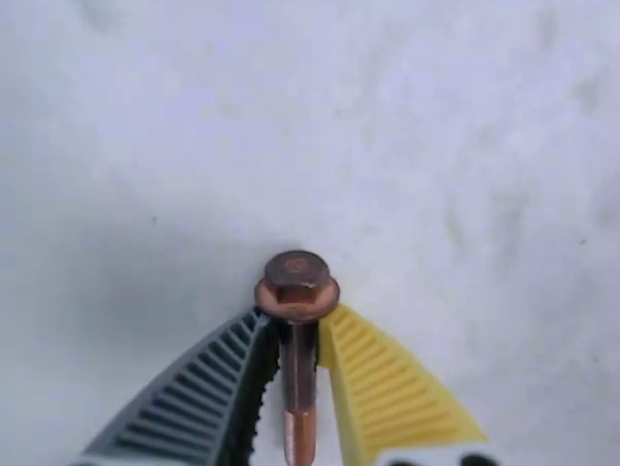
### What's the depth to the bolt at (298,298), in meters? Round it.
About 0.11 meters.

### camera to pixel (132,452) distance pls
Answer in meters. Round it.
About 0.08 meters.

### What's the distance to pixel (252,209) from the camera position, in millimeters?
About 126 millimeters.

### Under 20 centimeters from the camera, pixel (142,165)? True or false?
True.

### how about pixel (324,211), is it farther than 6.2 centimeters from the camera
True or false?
True.

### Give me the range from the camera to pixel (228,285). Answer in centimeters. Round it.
About 13 centimeters.

